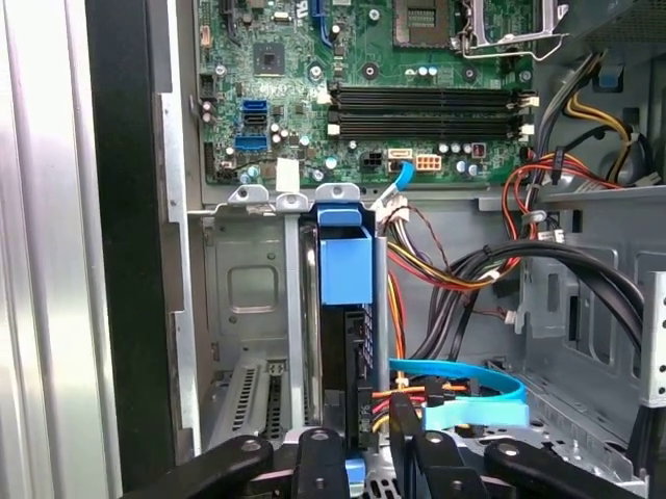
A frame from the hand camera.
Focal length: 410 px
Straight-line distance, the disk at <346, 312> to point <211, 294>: 17.8 centimetres.
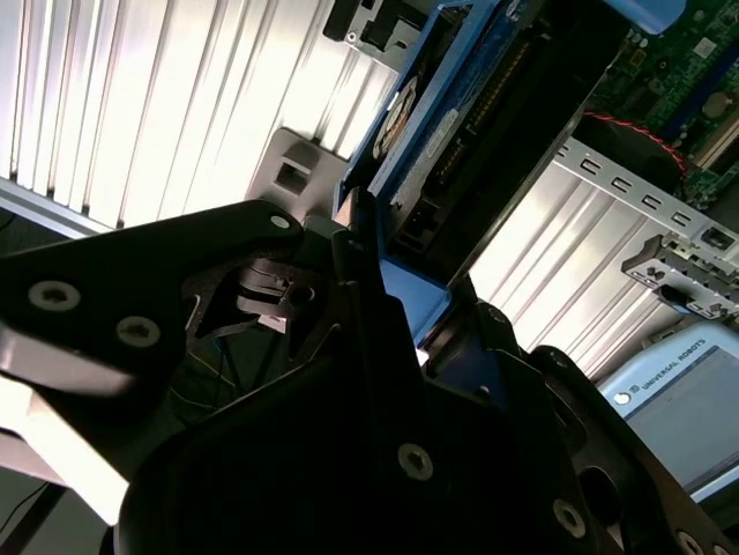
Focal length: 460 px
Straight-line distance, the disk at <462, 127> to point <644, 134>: 19.0 centimetres.
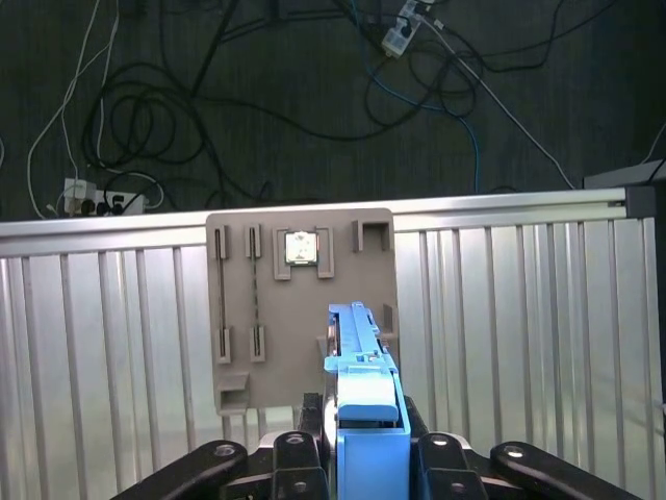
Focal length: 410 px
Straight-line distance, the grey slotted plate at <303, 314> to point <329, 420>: 33.5 centimetres.
